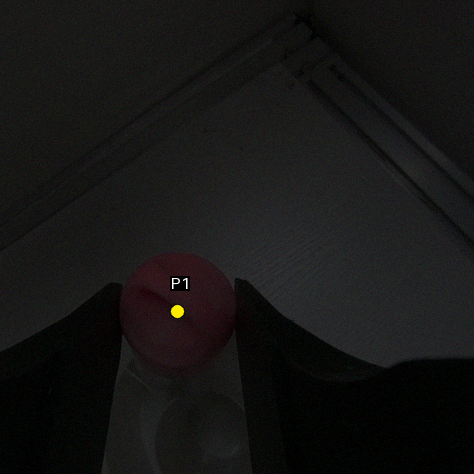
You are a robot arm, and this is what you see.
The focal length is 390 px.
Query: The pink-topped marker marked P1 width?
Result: ~1.6 inches.
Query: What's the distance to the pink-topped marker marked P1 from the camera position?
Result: ~5.1 inches.
